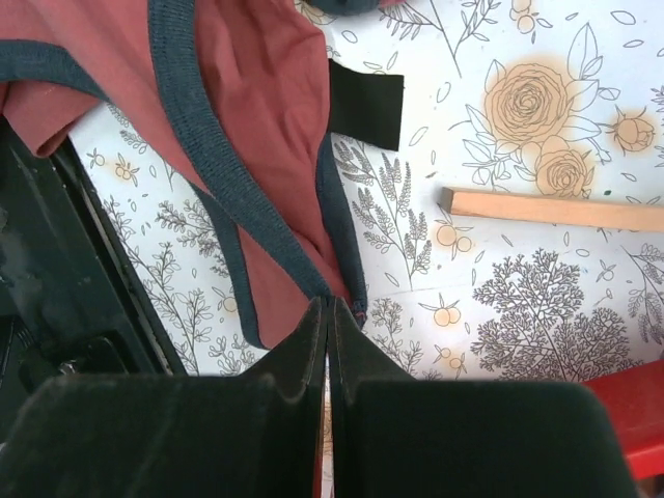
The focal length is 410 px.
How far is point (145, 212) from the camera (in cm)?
23.0
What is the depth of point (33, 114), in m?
0.209
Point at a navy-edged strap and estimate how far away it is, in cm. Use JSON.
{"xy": [337, 220], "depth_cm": 21.1}
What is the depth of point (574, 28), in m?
0.197
